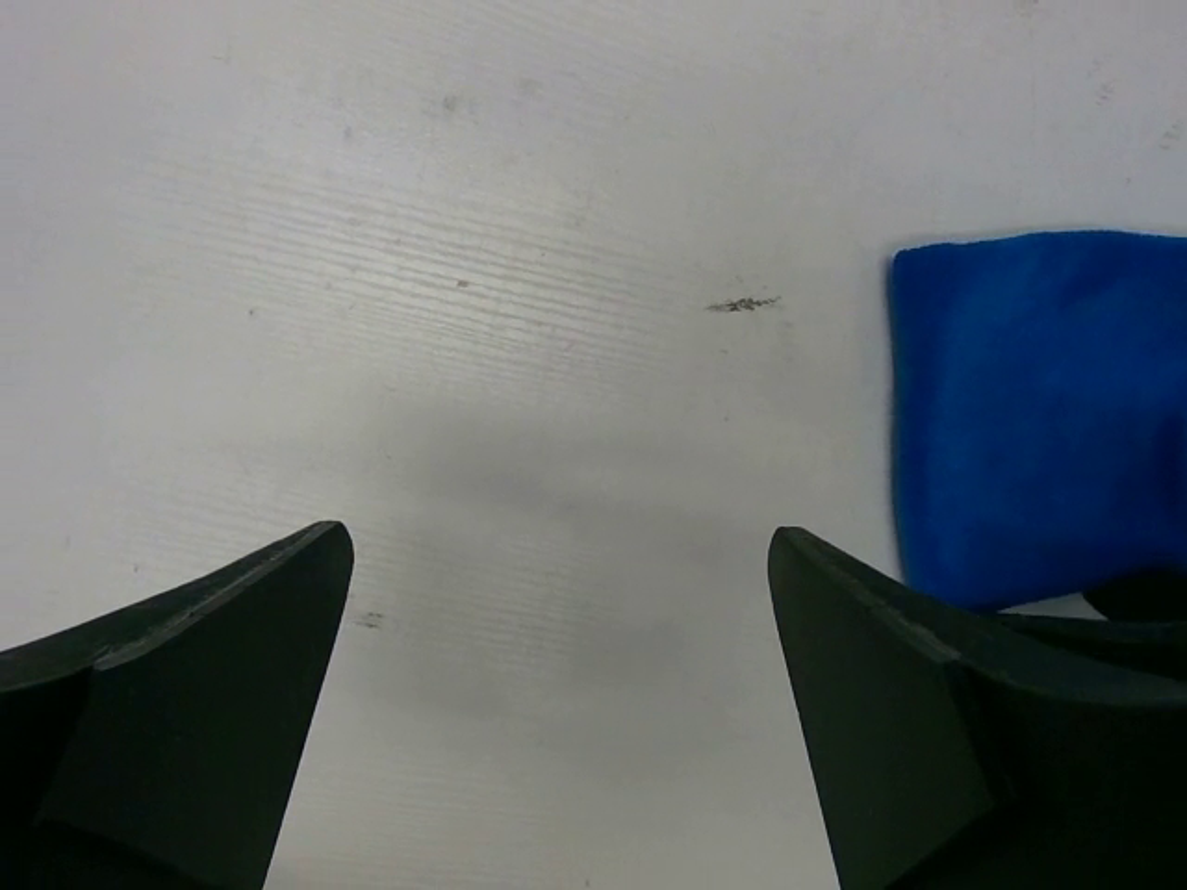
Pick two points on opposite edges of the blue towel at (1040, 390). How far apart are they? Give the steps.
True size ~ 15.0 cm
Edge pixels: (1036, 233), (1046, 596)
Size in pixels = sqrt((1046 - 1036)**2 + (596 - 233)**2) = 363 px
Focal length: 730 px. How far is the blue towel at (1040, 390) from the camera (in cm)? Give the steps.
Depth = focal length * true size / size in pixels = 730 * 15.0 / 363 = 30.2 cm
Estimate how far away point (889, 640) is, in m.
0.094
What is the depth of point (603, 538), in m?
0.294
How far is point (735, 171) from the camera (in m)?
0.278
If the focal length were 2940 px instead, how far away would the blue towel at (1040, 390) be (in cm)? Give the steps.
Depth = focal length * true size / size in pixels = 2940 * 15.0 / 363 = 121.5 cm
